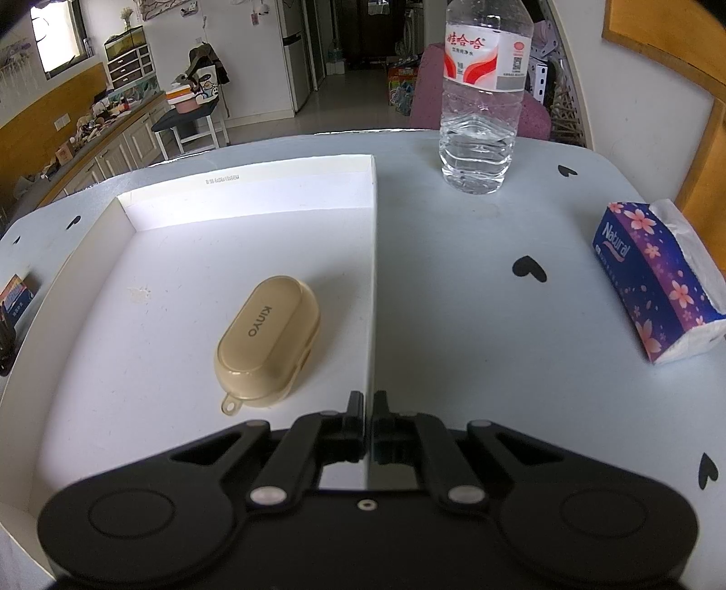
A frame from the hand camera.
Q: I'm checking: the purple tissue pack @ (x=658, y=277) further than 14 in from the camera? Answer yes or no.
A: No
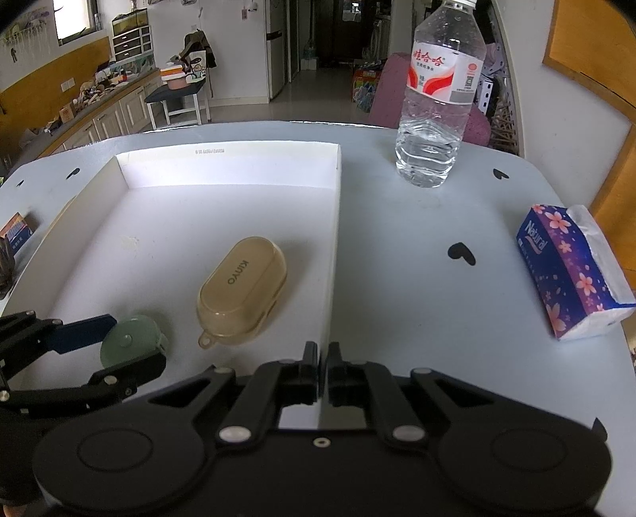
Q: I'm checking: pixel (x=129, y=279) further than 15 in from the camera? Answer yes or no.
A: No
